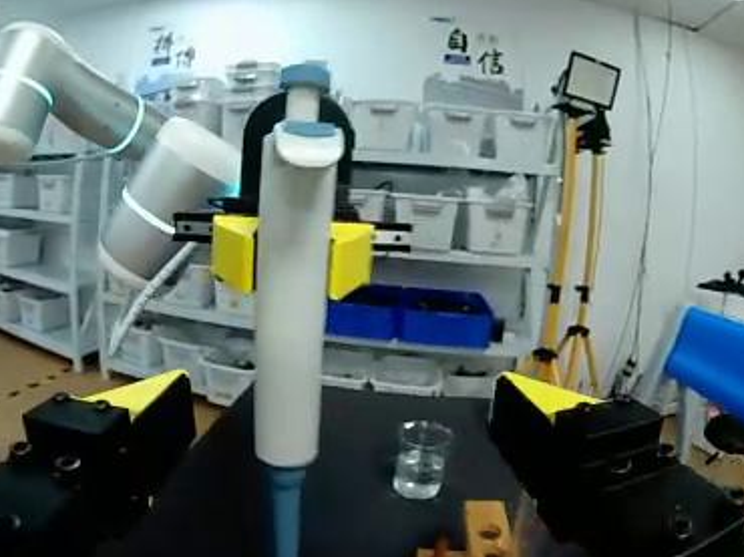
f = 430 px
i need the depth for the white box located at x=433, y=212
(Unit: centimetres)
Approximately 176.2 centimetres
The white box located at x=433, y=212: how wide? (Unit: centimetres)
Approximately 24.1 centimetres
